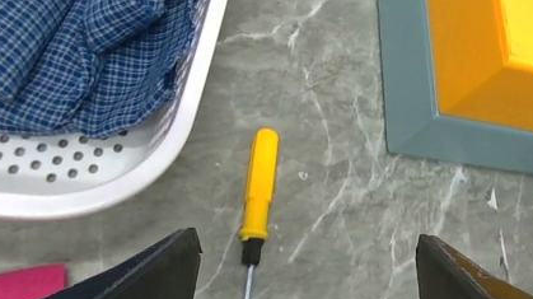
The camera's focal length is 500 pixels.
Since the yellow-handled screwdriver located at (253, 233) won't move, the blue checked cloth located at (87, 64) must go to the right in the image to meet it.
Along the image's vertical axis, the yellow-handled screwdriver located at (253, 233) is displaced from the blue checked cloth located at (87, 64) in this direction: down.
